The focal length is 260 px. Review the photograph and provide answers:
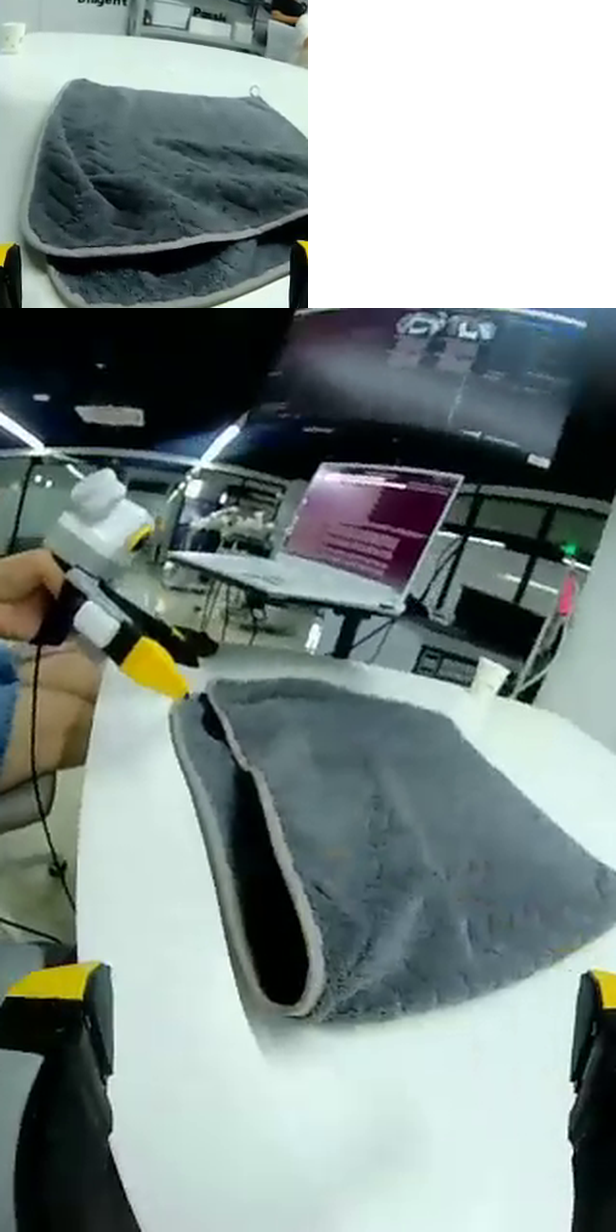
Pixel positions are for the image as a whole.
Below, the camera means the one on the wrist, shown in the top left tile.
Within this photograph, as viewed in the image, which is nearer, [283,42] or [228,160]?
[228,160]

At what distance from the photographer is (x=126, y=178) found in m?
0.189

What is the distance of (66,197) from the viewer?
0.554 ft

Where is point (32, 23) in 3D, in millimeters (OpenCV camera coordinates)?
(-1204, -1254, 2074)

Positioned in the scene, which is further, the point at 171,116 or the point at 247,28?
the point at 247,28

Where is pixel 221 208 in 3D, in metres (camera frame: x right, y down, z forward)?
(0.049, 0.040, 0.182)

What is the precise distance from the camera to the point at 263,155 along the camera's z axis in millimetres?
258

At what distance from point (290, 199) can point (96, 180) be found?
151mm

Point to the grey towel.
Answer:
(186, 171)

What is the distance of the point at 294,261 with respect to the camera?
101 mm

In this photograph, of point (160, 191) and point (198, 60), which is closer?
point (160, 191)

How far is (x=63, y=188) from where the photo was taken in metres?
0.173

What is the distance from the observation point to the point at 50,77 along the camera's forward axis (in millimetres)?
444

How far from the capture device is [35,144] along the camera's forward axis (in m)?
0.252

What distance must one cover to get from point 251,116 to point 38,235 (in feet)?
1.187

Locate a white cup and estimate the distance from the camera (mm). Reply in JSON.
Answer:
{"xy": [12, 36], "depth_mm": 545}

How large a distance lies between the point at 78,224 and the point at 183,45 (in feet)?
3.353

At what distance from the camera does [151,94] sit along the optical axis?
0.419 m

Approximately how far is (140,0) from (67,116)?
2.017 m
